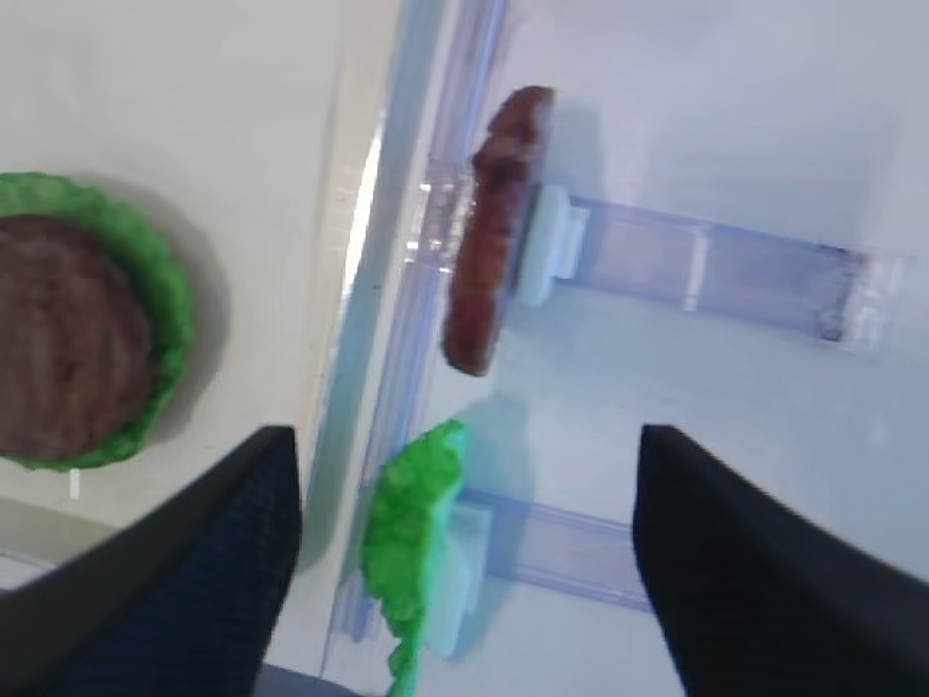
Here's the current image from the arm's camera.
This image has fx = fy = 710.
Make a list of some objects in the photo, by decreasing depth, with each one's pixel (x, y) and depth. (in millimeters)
1. green lettuce leaf: [404, 545], 285 mm
2. white tray: [209, 118], 283 mm
3. green lettuce leaf: [160, 285], 273 mm
4. white tray: [809, 121], 257 mm
5. brown burger patty: [76, 366], 252 mm
6. brown burger patty: [507, 167], 181 mm

